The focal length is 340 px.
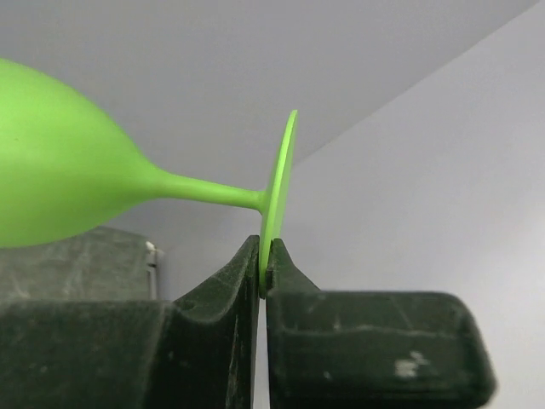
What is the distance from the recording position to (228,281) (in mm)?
98

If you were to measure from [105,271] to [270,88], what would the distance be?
1.450ft

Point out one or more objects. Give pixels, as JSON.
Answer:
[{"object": "green wine glass", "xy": [60, 179]}]

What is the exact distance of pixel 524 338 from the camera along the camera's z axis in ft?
1.05

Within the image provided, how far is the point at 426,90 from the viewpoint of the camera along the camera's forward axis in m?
0.46

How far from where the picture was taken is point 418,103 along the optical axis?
18.12 inches

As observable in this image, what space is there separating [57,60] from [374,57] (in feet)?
1.20

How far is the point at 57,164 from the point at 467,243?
39.3 centimetres

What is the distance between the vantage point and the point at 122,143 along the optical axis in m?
0.14

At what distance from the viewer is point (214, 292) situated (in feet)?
0.29

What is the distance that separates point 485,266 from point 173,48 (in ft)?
1.36

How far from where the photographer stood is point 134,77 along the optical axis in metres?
0.39

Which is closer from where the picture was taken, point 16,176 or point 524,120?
point 16,176

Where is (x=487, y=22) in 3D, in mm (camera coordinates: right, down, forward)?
(257, -221, 407)

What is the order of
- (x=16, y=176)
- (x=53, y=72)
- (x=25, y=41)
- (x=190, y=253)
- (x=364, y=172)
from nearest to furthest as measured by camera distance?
(x=16, y=176), (x=25, y=41), (x=53, y=72), (x=364, y=172), (x=190, y=253)

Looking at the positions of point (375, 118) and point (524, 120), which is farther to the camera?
point (375, 118)

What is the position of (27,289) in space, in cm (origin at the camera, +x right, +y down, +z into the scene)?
(-37.6, 13.1, 49.6)

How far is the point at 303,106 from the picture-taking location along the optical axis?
0.47 metres
